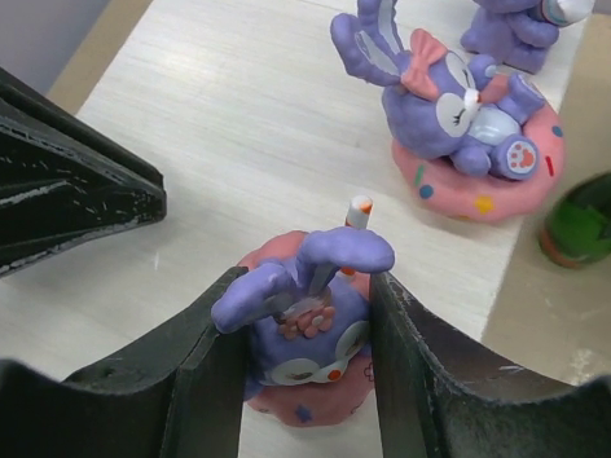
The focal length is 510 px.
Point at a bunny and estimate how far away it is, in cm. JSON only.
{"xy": [438, 115], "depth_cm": 15.7}
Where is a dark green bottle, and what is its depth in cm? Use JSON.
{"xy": [590, 223], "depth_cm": 42.8}
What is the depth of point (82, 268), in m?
0.206
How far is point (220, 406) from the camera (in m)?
0.095
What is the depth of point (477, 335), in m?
0.176
